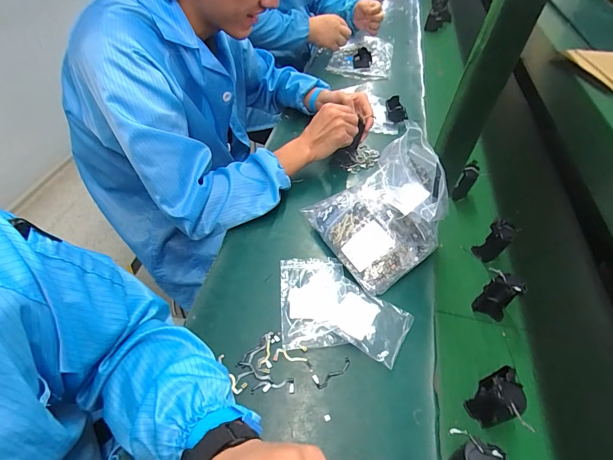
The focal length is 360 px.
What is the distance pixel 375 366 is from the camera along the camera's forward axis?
1.513 feet

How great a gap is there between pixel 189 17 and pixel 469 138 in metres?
0.52

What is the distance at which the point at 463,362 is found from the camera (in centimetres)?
48.1

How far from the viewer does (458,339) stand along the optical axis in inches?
19.84

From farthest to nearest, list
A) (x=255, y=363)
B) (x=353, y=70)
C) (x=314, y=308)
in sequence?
(x=353, y=70)
(x=314, y=308)
(x=255, y=363)

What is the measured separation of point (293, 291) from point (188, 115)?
357 mm

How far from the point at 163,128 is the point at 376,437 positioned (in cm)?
51.6

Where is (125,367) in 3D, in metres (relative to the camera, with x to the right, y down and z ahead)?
(-0.192, 0.146, 0.376)

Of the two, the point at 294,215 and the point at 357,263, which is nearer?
the point at 357,263

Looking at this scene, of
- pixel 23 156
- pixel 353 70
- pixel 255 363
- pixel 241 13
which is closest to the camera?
pixel 255 363

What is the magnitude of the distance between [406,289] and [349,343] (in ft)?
0.42

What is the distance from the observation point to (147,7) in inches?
21.99

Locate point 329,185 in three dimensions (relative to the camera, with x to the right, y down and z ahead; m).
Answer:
(0.046, -0.090, 0.715)

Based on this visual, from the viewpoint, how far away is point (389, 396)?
0.44m

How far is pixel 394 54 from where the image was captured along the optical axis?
1112 millimetres

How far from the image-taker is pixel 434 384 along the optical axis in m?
0.45

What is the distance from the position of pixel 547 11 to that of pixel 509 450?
197.8 cm

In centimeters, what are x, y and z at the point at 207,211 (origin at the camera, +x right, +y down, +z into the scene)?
(-16.7, -3.1, 60.0)

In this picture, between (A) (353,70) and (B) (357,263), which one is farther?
(A) (353,70)

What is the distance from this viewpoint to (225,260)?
22.51 inches

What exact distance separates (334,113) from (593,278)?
532 mm

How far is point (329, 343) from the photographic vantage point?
478 millimetres

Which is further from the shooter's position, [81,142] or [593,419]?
[81,142]
